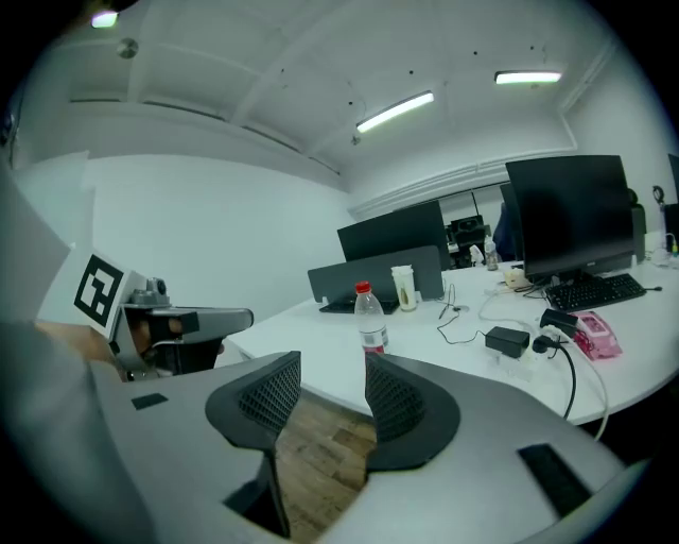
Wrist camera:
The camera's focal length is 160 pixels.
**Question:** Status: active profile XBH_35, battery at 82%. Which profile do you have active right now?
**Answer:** XBH_35

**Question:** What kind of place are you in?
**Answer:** An office-like room

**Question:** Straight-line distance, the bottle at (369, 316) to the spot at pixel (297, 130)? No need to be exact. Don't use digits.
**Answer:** Three hundred twenty-three centimetres.

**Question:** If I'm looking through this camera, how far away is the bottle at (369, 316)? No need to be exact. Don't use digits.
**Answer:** Thirty-two centimetres.

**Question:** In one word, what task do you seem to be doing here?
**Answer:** Grasping

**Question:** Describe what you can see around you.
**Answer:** I'm in a bright room with white walls and long ceiling lights, looking past two dark gripper fingers. Ahead is a white table with a red-capped bottle, a pale cup, a monitor, a keyboard, a pink packet and some cables. To the left is another gripper-like device with a black-and-white square marker on it.

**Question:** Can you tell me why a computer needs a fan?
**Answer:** A fan moves air over the hot parts of a computer to keep them from overheating.

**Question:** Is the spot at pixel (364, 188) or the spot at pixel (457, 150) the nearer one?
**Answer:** The spot at pixel (457, 150).

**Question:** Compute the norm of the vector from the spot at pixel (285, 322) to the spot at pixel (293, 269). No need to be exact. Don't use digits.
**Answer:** One hundred seventeen centimetres.

